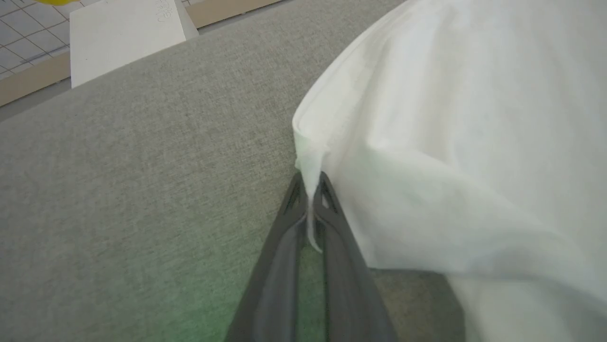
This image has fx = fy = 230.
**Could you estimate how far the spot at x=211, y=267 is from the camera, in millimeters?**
The camera is 88 millimeters from the spot at x=211, y=267.

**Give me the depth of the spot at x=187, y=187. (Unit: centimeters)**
Around 9.9 centimeters.

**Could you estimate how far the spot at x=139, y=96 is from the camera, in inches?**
I'd estimate 4.8 inches.

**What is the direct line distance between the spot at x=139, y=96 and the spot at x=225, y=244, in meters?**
Close to 0.093 meters.

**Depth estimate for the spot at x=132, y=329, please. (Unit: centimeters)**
It's 8.3 centimeters away.

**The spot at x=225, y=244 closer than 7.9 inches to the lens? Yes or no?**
yes

